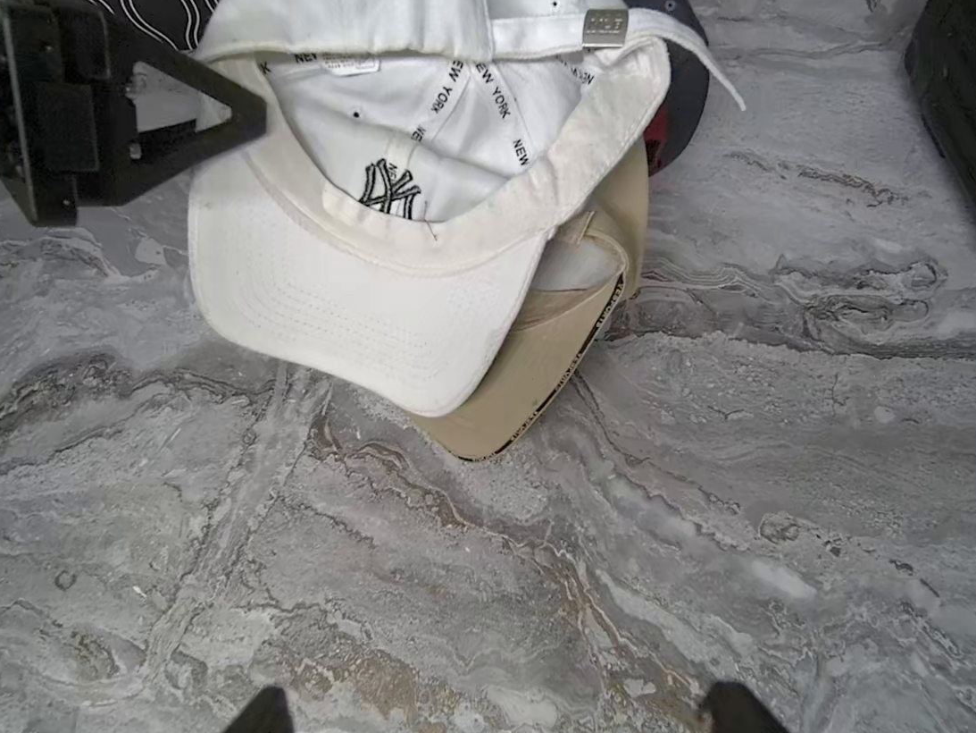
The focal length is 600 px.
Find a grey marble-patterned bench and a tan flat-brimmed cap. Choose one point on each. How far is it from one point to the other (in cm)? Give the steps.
Grey marble-patterned bench: pixel (788, 501), depth ~ 34.8 cm
Tan flat-brimmed cap: pixel (539, 382), depth ~ 32.2 cm
Gap in the image plane ~ 16.0 cm
Depth gap = 34.8 - 32.2 = 2.6 cm
Straight-line distance = sqrt(gap in the image plane**2 + depth gap**2) = sqrt(16.0**2 + 2.6**2) = 16.2 cm
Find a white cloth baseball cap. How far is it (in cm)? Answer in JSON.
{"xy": [362, 291], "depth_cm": 30.7}
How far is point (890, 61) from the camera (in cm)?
46.7
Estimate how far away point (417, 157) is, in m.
0.309
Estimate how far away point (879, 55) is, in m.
0.472
